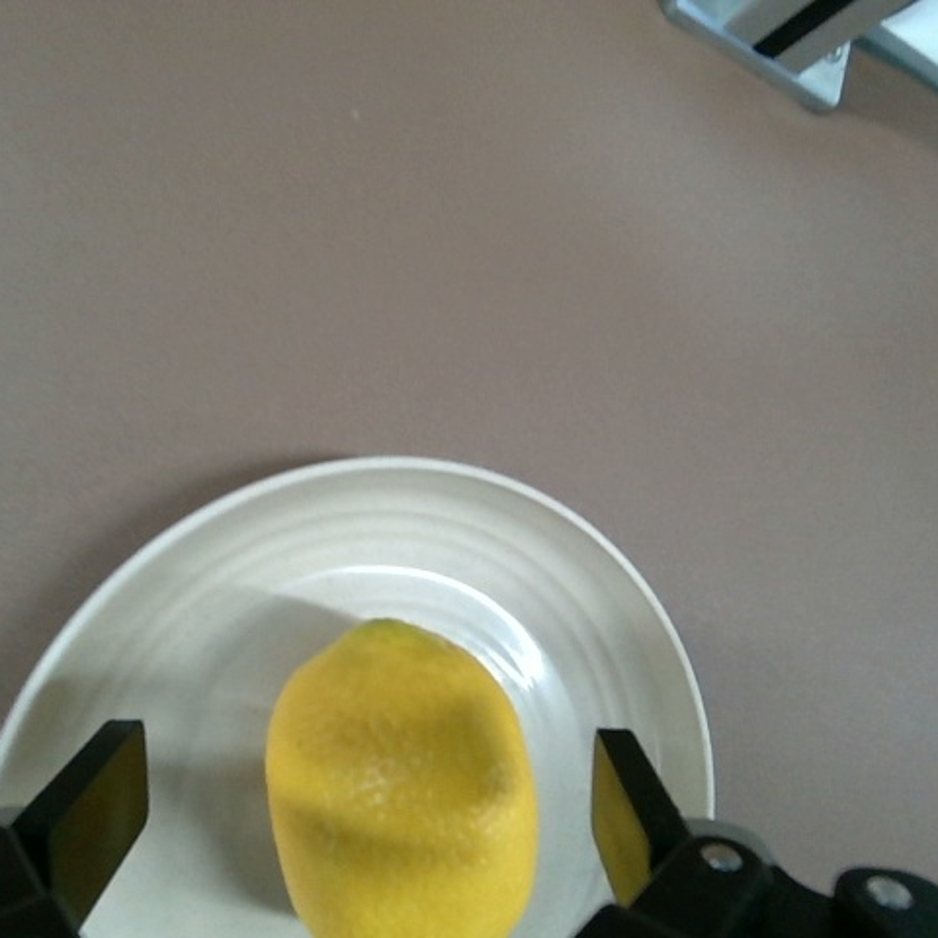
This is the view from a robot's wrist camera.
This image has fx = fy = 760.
- Determine how far the end effector tips are from the lemon at pixel (397, 761). I need it in centimetres.
= 1.7
